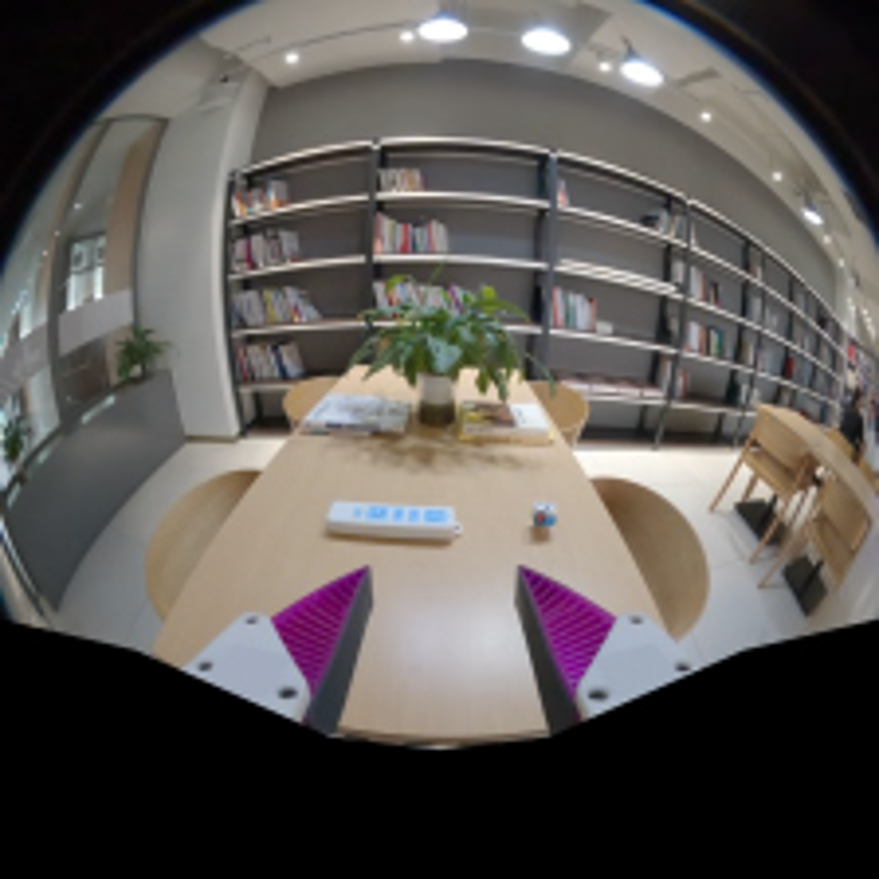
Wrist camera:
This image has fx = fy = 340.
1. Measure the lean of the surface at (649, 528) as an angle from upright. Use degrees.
24
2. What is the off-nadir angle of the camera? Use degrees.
62
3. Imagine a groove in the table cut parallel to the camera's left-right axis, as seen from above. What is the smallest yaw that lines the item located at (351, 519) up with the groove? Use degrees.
1
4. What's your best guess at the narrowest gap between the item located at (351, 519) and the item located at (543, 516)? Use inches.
4.4
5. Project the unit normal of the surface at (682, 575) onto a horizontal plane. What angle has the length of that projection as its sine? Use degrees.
65
